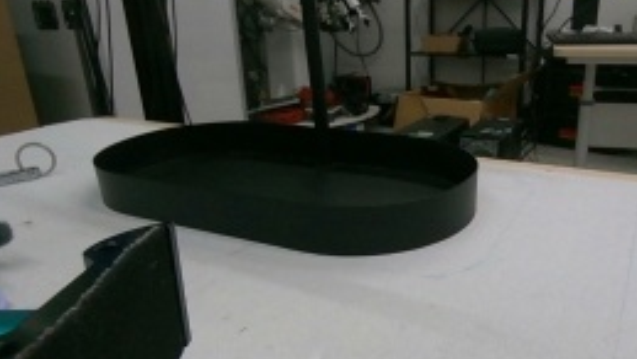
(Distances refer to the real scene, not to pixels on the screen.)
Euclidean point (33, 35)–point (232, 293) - 242 cm
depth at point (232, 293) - 27 cm
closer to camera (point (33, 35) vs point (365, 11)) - Point (33, 35)
